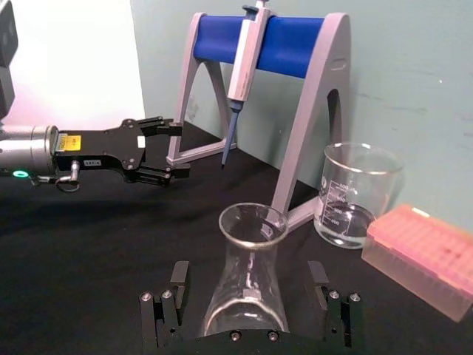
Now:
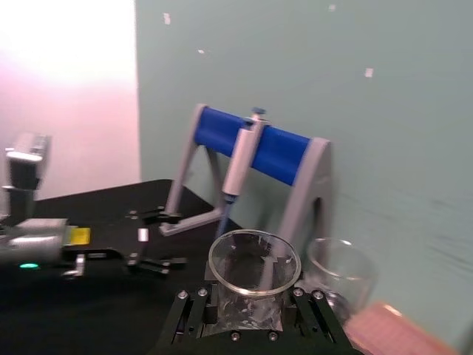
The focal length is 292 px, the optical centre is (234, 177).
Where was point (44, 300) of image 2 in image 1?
[48, 223]
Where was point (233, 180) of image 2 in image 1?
[237, 83]
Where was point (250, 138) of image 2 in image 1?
[254, 30]
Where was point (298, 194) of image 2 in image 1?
[312, 85]
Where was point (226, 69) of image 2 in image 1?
out of view
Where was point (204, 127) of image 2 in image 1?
[203, 38]
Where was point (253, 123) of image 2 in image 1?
[258, 10]
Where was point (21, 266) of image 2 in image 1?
[13, 174]
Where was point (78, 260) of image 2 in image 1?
[73, 167]
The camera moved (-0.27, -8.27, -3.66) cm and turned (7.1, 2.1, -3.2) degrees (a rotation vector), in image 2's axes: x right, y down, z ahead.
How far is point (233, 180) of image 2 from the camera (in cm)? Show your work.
Same point in image 1: (237, 83)
Lens distortion: small
With the camera's turn undone = (237, 83) rotated by (-7.1, -2.1, 3.2) degrees = (230, 122)
Disparity in y = 122 - 180 = -58 px
Pixels from centre = 122 - 177 = -55 px
Depth = (focal length × move down - pixels from centre × move ahead) / disparity = (292 × (-8.27) - (-55) × (-3.66)) / (-58) = (-2414.84 - 201.3) / (-58) = -2616.14 / (-58) = 45.1 cm
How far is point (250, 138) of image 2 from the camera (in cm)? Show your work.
Same point in image 1: (254, 30)
Lens distortion: small
With the camera's turn undone = (254, 30) rotated by (-7.1, -2.1, 3.2) degrees = (249, 74)
Disparity in y = 74 - 138 = -64 px
Pixels from centre = 74 - 177 = -103 px
Depth = (focal length × move down - pixels from centre × move ahead) / disparity = (292 × (-8.27) - (-103) × (-3.66)) / (-64) = (-2414.84 - 376.98) / (-64) = -2791.82 / (-64) = 43.6 cm
